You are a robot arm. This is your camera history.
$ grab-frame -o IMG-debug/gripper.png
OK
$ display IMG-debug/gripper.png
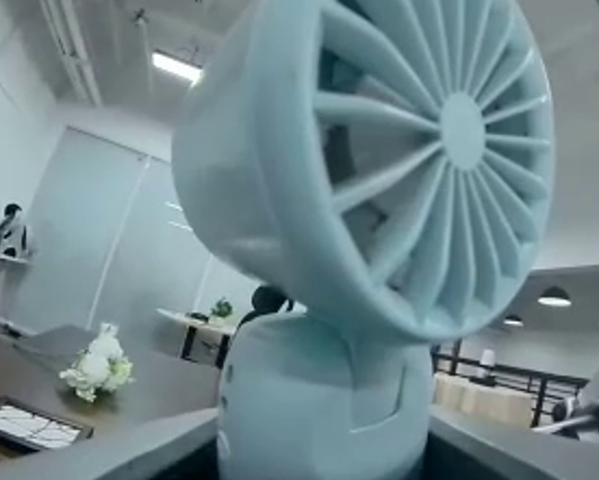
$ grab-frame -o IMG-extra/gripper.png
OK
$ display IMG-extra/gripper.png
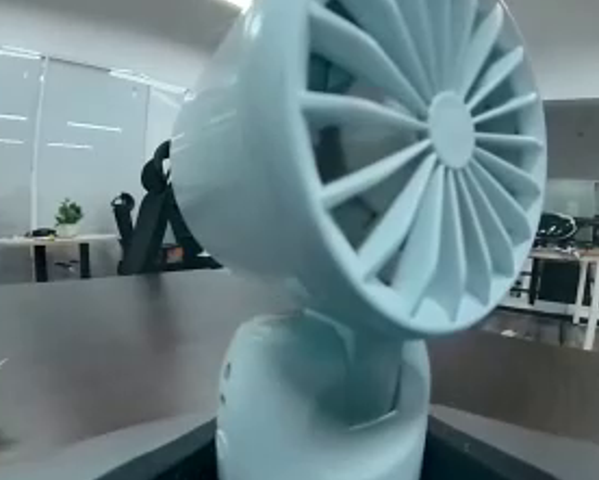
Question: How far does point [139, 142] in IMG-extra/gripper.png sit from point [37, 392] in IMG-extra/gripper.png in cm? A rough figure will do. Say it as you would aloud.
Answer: Three hundred forty-seven centimetres.

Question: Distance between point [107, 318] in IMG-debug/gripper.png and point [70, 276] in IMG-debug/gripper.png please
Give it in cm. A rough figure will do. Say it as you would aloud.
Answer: Sixty centimetres.

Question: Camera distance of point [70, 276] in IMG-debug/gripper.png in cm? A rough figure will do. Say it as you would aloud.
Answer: Three hundred sixteen centimetres.

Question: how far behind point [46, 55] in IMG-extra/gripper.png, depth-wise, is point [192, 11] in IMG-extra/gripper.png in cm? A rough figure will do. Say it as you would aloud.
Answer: One hundred four centimetres.

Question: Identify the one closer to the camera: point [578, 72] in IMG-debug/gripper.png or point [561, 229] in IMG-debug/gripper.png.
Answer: Point [578, 72] in IMG-debug/gripper.png.

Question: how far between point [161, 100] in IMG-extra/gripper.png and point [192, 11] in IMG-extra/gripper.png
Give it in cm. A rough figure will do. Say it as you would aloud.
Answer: One hundred twenty-four centimetres.

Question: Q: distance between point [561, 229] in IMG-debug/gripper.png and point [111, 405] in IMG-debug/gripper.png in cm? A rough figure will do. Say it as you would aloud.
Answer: Four hundred twenty-three centimetres.

